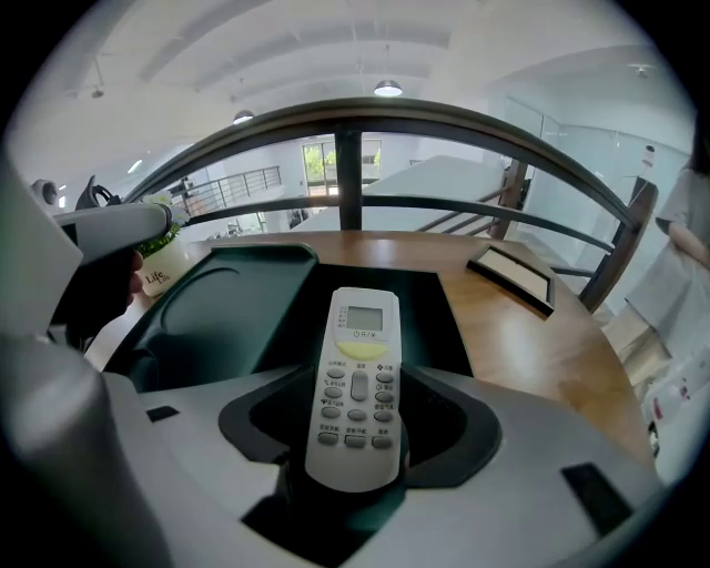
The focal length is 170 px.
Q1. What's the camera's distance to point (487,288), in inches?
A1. 8.9

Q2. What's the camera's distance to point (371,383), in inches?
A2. 3.7

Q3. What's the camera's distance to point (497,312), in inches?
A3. 7.5

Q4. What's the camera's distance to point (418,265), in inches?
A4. 11.2

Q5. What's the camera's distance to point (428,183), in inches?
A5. 62.5

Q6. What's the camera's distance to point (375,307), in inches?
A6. 4.5

